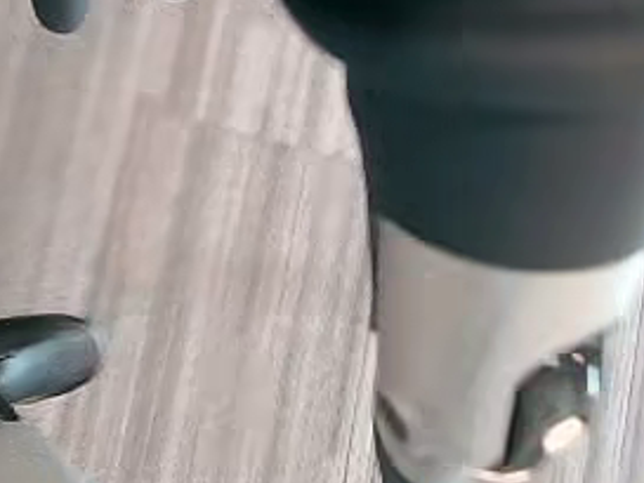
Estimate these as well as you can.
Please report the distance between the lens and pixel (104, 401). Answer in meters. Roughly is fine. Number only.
0.66

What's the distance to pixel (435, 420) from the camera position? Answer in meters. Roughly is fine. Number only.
0.12

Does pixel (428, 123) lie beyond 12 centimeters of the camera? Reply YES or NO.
NO.

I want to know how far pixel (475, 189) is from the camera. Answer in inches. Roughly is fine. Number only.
3

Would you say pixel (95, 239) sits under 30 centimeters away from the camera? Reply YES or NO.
NO.

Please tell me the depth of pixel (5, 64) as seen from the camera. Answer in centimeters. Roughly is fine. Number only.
55

